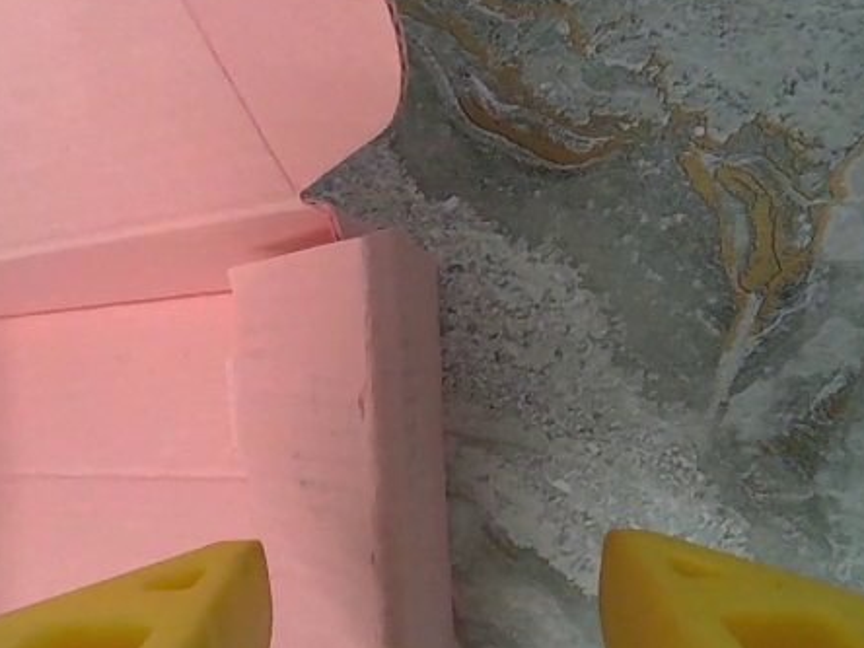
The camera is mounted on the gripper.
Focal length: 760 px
1. If this photo were printed on thin paper, held up to a light and viewed from the back, on which side would the box @ (98, 357) be: left or right?
a) left
b) right
b
2. From the camera's view, does the lid @ (94, 36) add to the count of things on the gripper's left side?
a) no
b) yes
b
3. If the lid @ (94, 36) slid straight toward the gripper, which way would it move across this image, right or left?
a) left
b) right
b
